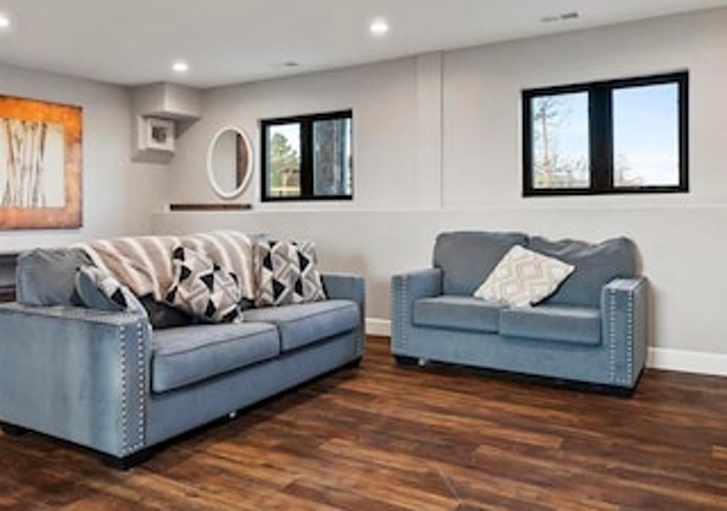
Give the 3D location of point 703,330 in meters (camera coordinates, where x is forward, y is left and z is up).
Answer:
(4.59, -2.22, -0.48)

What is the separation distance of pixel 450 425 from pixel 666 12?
3.34 metres

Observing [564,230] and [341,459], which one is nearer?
[341,459]

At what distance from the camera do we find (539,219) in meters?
5.05

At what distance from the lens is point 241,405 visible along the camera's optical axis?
3.41 metres

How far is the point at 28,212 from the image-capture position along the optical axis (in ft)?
19.5

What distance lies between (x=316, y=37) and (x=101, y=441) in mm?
3567

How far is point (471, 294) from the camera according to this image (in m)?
4.95

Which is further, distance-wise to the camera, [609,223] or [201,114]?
[201,114]

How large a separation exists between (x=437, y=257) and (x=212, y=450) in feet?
8.62

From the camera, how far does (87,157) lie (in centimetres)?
652

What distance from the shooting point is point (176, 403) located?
3.01 metres

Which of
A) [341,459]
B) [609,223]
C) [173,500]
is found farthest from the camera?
[609,223]

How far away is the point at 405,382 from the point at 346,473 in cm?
154

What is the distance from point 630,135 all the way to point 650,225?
2.69 feet

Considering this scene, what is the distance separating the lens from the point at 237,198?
22.9 ft

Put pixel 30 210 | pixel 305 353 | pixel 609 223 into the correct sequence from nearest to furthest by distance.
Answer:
pixel 305 353
pixel 609 223
pixel 30 210

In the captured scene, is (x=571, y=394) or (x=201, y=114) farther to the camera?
(x=201, y=114)

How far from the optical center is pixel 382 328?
5.89m

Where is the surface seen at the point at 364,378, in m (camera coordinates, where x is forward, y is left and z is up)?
(4.40, 0.01, -0.80)

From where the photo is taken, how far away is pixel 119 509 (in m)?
2.41

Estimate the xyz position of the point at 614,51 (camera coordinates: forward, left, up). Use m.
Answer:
(5.03, -1.85, 1.53)

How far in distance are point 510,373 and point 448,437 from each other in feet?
4.35
